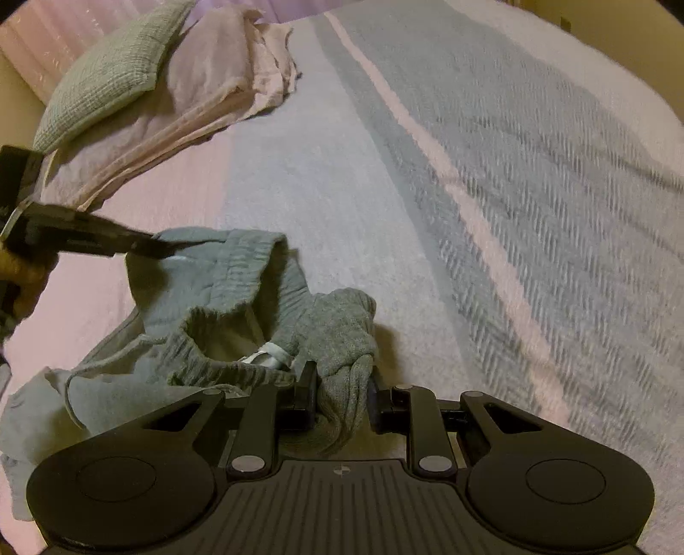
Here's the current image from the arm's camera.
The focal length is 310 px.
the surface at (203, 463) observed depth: 0.055 metres
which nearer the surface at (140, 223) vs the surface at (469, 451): the surface at (469, 451)
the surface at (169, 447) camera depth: 0.059 metres
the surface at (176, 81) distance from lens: 0.500 metres
